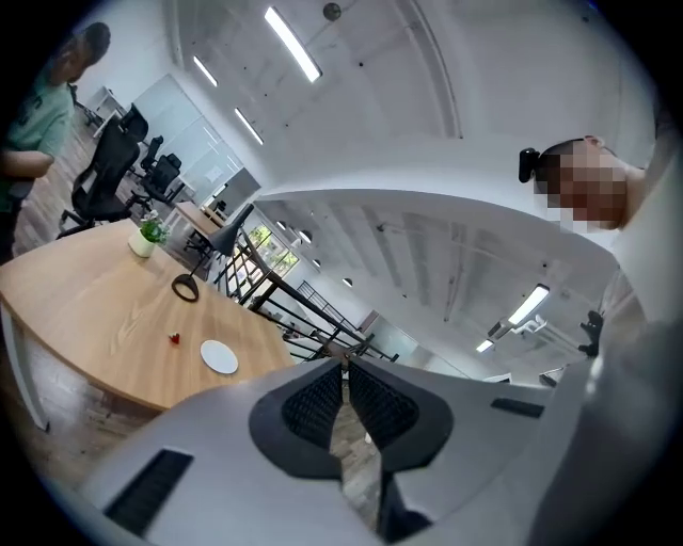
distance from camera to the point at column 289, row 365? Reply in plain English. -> It's 0.8 metres away.
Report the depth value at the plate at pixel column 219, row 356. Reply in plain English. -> 0.5 metres from the camera.
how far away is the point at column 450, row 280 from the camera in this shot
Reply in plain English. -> It's 3.4 metres away.
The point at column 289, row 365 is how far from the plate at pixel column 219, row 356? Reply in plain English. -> Roughly 0.5 metres.
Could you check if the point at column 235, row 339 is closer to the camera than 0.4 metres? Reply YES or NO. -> NO
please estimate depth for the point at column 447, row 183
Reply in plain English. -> 1.0 metres, roughly.
